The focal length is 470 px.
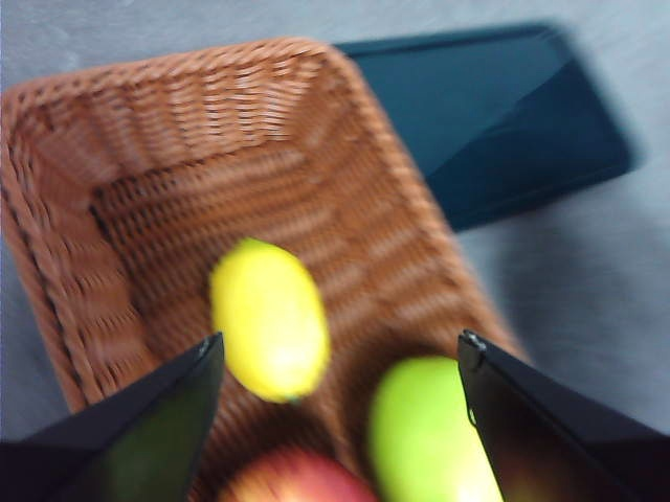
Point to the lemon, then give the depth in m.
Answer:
(270, 319), 0.221 m

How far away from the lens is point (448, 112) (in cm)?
36.9

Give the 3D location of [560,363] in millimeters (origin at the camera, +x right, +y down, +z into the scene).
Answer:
(151, 78, 332)

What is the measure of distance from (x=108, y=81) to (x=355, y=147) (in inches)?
5.34

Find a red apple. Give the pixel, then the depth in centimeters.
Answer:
[294, 479], 19.0 centimeters

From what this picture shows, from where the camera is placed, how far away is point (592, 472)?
0.076 meters

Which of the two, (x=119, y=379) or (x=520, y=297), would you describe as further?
(x=520, y=297)

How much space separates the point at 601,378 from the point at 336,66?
0.278m

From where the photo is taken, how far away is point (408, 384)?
22.9 centimetres

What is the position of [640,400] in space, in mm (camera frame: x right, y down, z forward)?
(212, 106, 340)

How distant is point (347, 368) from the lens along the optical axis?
27.8 cm

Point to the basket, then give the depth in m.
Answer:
[345,199], 0.301 m

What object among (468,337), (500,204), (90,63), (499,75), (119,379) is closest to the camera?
(468,337)

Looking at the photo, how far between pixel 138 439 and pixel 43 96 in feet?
0.678

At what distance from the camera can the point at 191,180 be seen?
0.288 m

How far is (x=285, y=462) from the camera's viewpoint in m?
0.200

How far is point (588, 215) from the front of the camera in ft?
1.255

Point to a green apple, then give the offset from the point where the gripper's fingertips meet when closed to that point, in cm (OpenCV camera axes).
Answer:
(423, 434), offset (3.5, 5.3, 7.6)

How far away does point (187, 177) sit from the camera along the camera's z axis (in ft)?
0.947

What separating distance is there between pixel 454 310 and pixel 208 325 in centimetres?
13.7

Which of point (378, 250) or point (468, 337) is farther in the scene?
point (378, 250)
